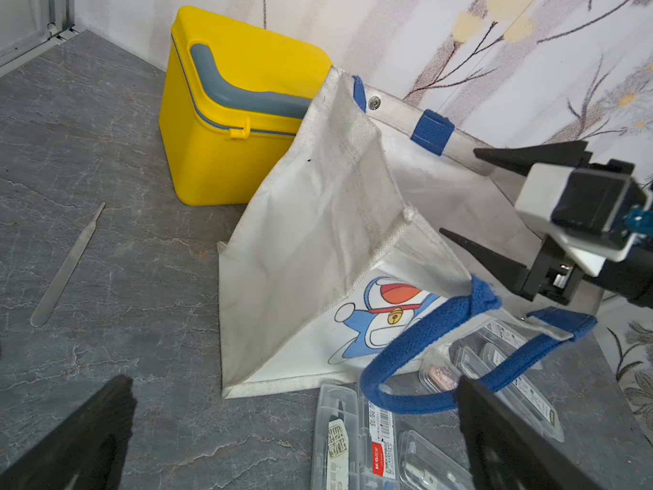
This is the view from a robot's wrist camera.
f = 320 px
1. Copying the photo's arrangement of the thin metal blade handle located at (49, 301) and the blue handle located at (460, 307) onto a shelf, which side would the thin metal blade handle located at (49, 301) occupy, left or right?
Left
2. Would the centre of the photo get closer to the thin metal blade handle located at (49, 301) if the thin metal blade handle located at (49, 301) were nudged slightly leftward?
No
